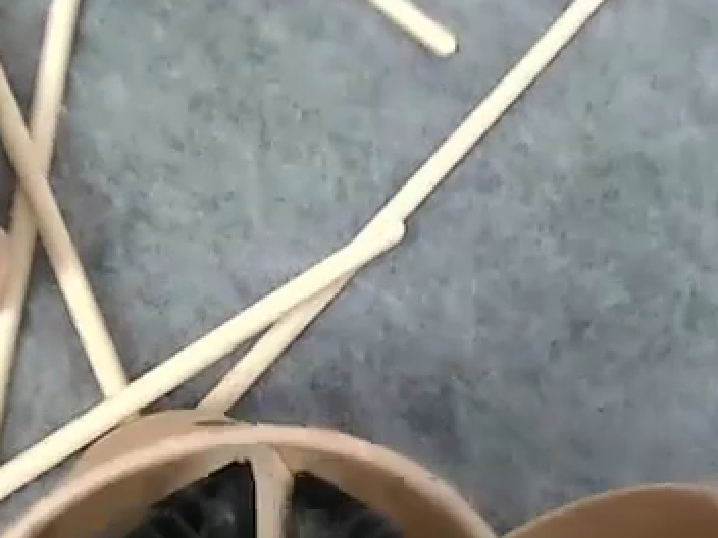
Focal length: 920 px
Q: What's the range from the camera to point [519, 479]?
A: roughly 8.5 inches
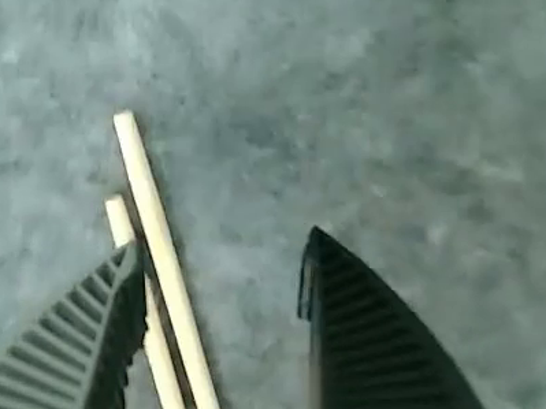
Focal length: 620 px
Q: What's the range from the camera to point [145, 188]?
A: roughly 5.6 inches
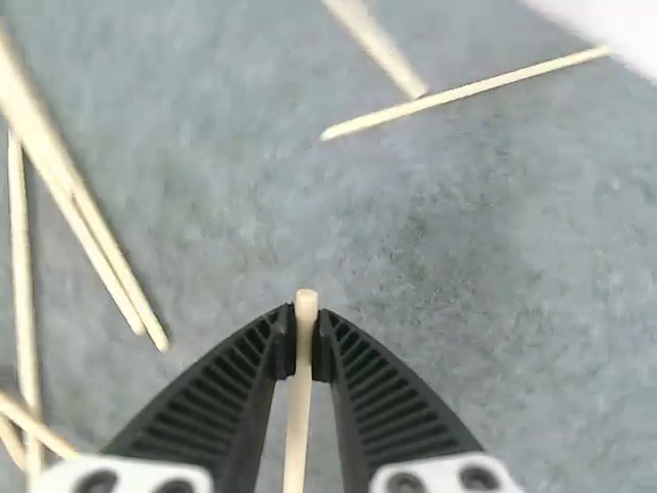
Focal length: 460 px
Q: What's the range from the camera to the pale strip @ [581, 58]?
A: roughly 11.4 inches
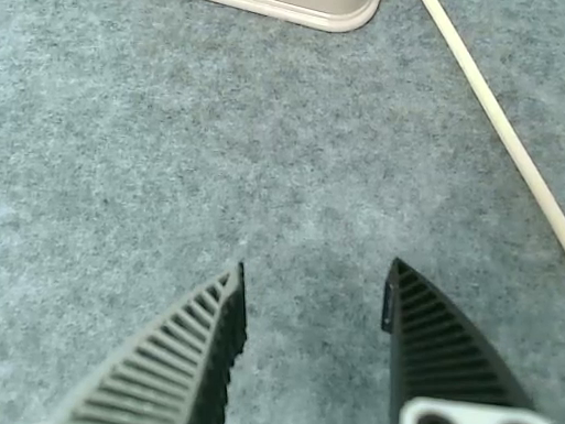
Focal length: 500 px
Q: What's the range from the camera to point [12, 333]?
A: roughly 7.4 inches
